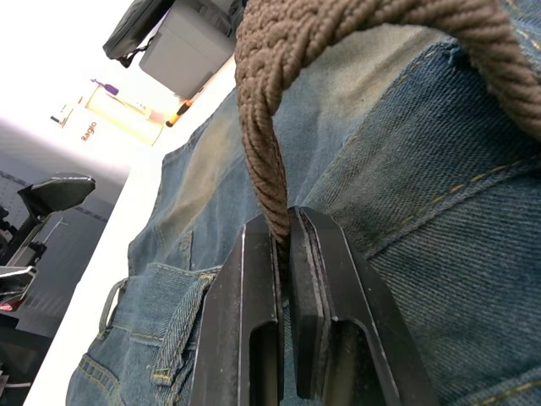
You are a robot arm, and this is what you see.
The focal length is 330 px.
<question>quick check: the spot at pixel (484, 269) or the spot at pixel (324, 93) closer to cam?
(A) the spot at pixel (324, 93) (B) the spot at pixel (484, 269)</question>
<answer>B</answer>
<question>I need to know which of the spot at pixel (90, 124) and the spot at pixel (318, 353) is farther from the camera.
(A) the spot at pixel (318, 353) (B) the spot at pixel (90, 124)</question>
<answer>B</answer>
<question>Depth estimate for the spot at pixel (336, 14), please.
(A) 3 centimeters (B) 6 centimeters (C) 8 centimeters (D) 4 centimeters</question>
<answer>B</answer>
<question>Based on this photo, what's the distance between the spot at pixel (336, 14) and the spot at pixel (318, 353)?
(A) 6 centimeters (B) 3 centimeters</question>
<answer>A</answer>
